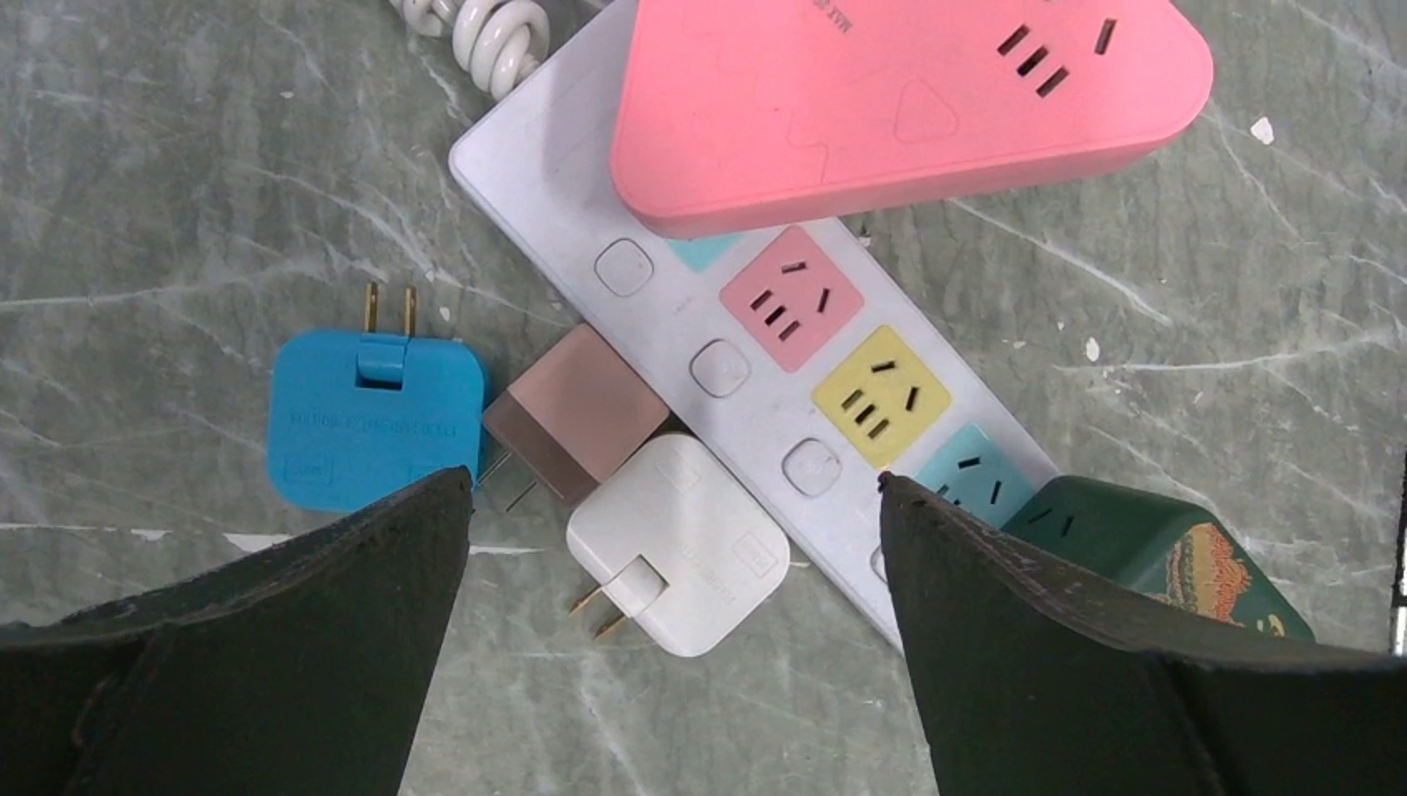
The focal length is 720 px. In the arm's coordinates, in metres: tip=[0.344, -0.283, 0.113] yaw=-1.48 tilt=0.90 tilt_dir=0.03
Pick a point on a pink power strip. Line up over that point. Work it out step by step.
Pink power strip: at (813, 108)
Going straight down, the gripper lands at: (663, 459)
Gap right in the picture ≈ 0.031 m
Gap up in the picture ≈ 0.085 m
Picture right, in the arm's axes = (cos(yaw), sin(yaw)) = (cos(-1.48), sin(-1.48)) = (0.091, -0.996)
Picture up, in the arm's axes = (-sin(yaw), cos(yaw)) = (0.996, 0.091)
Move = gap right · picture right + gap up · picture up = 0.031 · (0.091, -0.996) + 0.085 · (0.996, 0.091) = (0.087, -0.023) m
Goal = tip + move = (0.344, -0.283) + (0.087, -0.023) = (0.431, -0.306) m
Distance to move = √(0.087² + (-0.023)²) = 0.090 m
Lined up before moving (within 0.02 m)? 0.090 ≥ 0.02, so no
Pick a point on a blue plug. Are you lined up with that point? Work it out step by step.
Blue plug: at (379, 393)
Going straight down, the gripper lands at: (663, 459)
Gap right in the picture ≈ -0.090 m
Gap up in the picture ≈ 0.020 m
Picture right, in the arm's axes = (cos(yaw), sin(yaw)) = (cos(-1.48), sin(-1.48)) = (0.091, -0.996)
Picture up, in the arm's axes = (-sin(yaw), cos(yaw)) = (0.996, 0.091)
Move = gap right · picture right + gap up · picture up = -0.090 · (0.091, -0.996) + 0.020 · (0.996, 0.091) = (0.012, 0.091) m
Goal = tip + move = (0.344, -0.283) + (0.012, 0.091) = (0.356, -0.192) m
Distance to move = √(0.012² + 0.091²) = 0.092 m
Lined up (within 0.02 m)? 0.092 ≥ 0.02, so no
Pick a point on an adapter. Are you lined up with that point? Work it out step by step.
Adapter: at (573, 415)
Going straight down, the gripper lands at: (663, 459)
Gap right in the picture ≈ -0.028 m
Gap up in the picture ≈ 0.014 m
Picture right, in the arm's axes = (cos(yaw), sin(yaw)) = (cos(-1.48), sin(-1.48)) = (0.091, -0.996)
Picture up, in the arm's axes = (-sin(yaw), cos(yaw)) = (0.996, 0.091)
Move = gap right · picture right + gap up · picture up = -0.028 · (0.091, -0.996) + 0.014 · (0.996, 0.091) = (0.011, 0.029) m
Goal = tip + move = (0.344, -0.283) + (0.011, 0.029) = (0.355, -0.254) m
Distance to move = √(0.011² + 0.029²) = 0.031 m
Lined up (within 0.02 m)? 0.031 ≥ 0.02, so no
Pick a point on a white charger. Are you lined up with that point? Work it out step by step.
White charger: at (681, 548)
Going straight down, the gripper lands at: (663, 459)
Gap right in the picture ≈ 0.006 m
Gap up in the picture ≈ -0.029 m
Picture right, in the arm's axes = (cos(yaw), sin(yaw)) = (cos(-1.48), sin(-1.48)) = (0.091, -0.996)
Picture up, in the arm's axes = (-sin(yaw), cos(yaw)) = (0.996, 0.091)
Move = gap right · picture right + gap up · picture up = 0.006 · (0.091, -0.996) + (-0.029) · (0.996, 0.091) = (-0.028, -0.009) m
Goal = tip + move = (0.344, -0.283) + (-0.028, -0.009) = (0.316, -0.292) m
Distance to move = √((-0.028)² + (-0.009)²) = 0.029 m
Lined up (within 0.02 m)? 0.029 ≥ 0.02, so no
